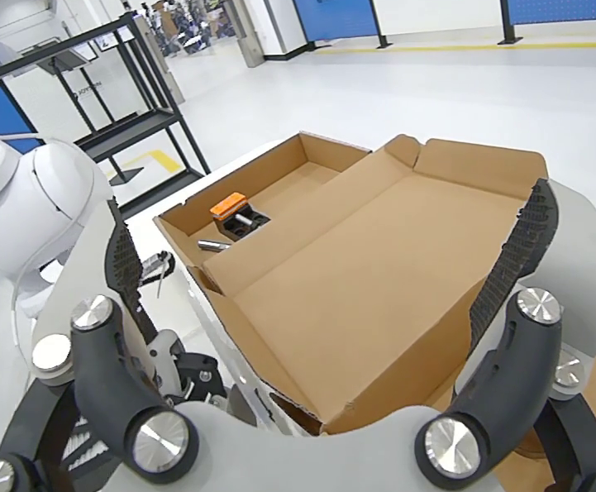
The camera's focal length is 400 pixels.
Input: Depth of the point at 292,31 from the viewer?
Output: 15.0 ft
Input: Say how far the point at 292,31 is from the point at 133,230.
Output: 14.9 ft
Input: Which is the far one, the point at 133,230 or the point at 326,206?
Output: the point at 133,230
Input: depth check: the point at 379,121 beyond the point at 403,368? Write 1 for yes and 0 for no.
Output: 1
